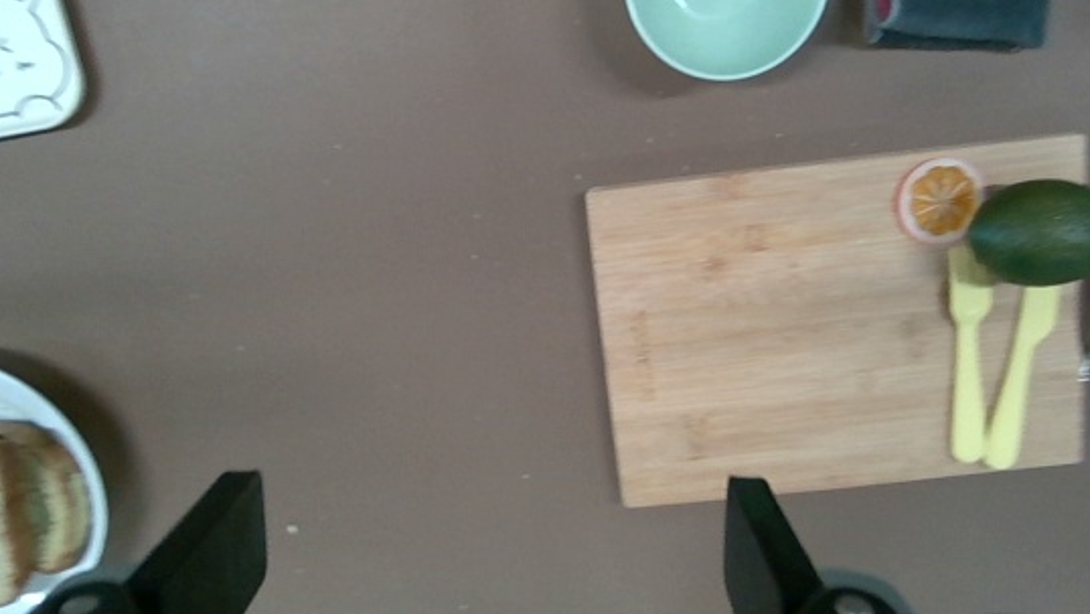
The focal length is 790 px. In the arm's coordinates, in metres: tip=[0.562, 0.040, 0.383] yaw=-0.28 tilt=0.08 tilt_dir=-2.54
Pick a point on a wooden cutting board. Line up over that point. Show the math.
Wooden cutting board: pixel (776, 327)
Spot straight below the gripper: (560, 198)
Error right in the picture ≈ 0.150 m
Error up in the picture ≈ -0.088 m
Picture right, in the arm's axes = (cos(yaw), sin(yaw)) = (cos(-0.28), sin(-0.28)) = (0.961, -0.276)
Picture up, in the arm's axes = (-sin(yaw), cos(yaw)) = (0.276, 0.961)
Move = error right × picture right + error up × picture up = 0.150 × (0.961, -0.276) + (-0.088) × (0.276, 0.961) = (0.120, -0.126) m
New position = tip + move = (0.562, 0.040) + (0.120, -0.126) = (0.682, -0.086) m
Distance to move = √(0.120² + (-0.126)²) = 0.174 m
Already lined up (within 0.02 m)? 0.174 ≥ 0.02, so no
